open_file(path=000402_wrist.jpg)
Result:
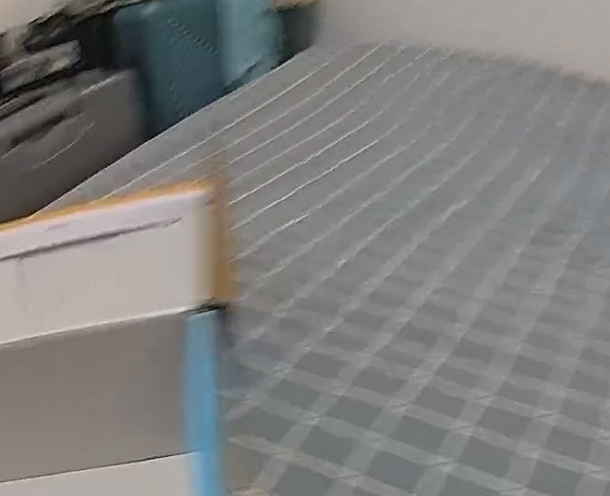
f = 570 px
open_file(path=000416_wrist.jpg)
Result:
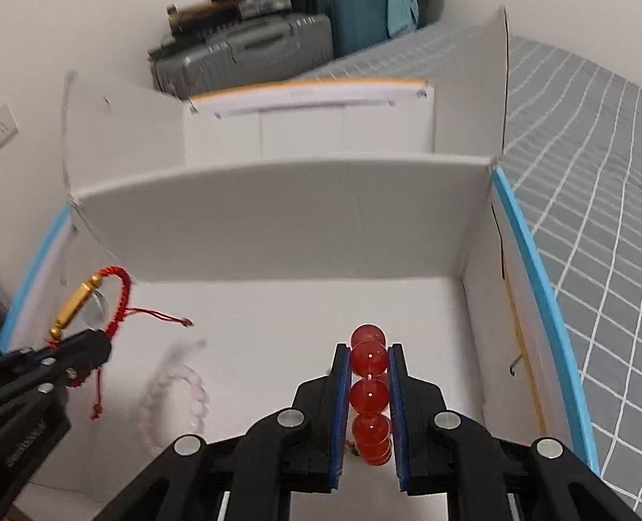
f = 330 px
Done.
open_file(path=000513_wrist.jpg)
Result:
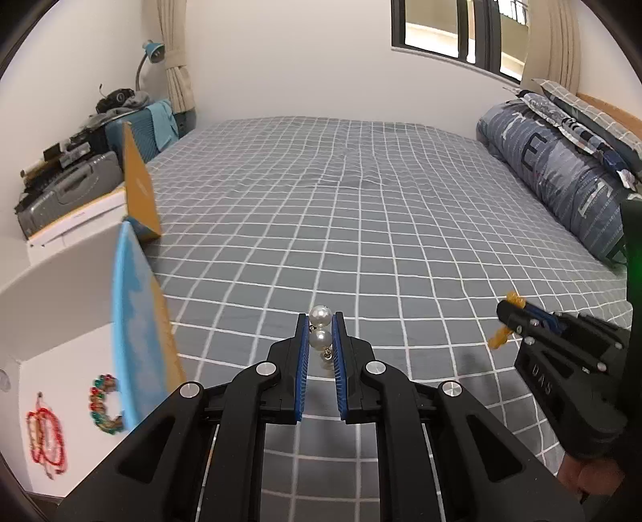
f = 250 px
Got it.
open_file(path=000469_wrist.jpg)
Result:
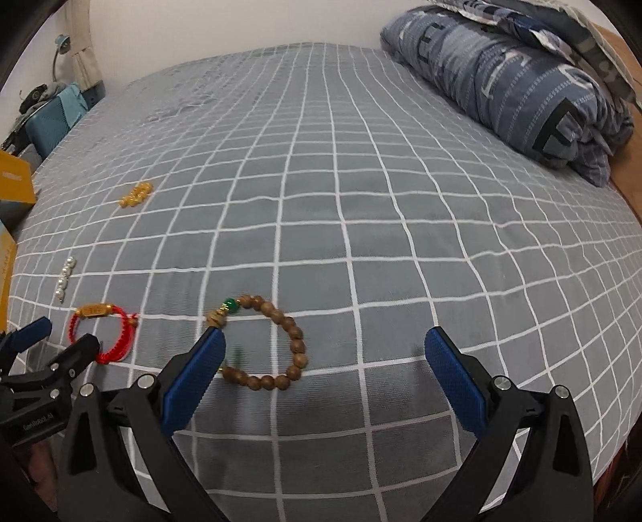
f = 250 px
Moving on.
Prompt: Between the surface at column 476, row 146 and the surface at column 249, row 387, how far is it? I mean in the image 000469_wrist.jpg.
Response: 42 cm

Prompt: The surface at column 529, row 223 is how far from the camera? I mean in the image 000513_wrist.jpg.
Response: 47 cm

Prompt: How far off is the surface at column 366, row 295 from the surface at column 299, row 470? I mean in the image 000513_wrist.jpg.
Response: 20 cm

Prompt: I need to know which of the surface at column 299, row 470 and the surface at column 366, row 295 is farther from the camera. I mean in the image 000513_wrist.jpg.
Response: the surface at column 366, row 295

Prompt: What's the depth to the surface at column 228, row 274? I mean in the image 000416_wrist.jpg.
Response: 29 cm

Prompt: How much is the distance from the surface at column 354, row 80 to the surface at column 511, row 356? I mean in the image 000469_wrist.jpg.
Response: 70 cm

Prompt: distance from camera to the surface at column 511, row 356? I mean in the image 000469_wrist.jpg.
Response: 13 cm

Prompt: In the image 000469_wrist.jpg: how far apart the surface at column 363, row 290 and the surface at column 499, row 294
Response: 11 cm

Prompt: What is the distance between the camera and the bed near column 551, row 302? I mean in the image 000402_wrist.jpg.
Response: 51 cm

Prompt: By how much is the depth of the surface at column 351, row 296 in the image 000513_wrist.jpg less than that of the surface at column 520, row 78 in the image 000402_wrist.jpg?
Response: 75 cm

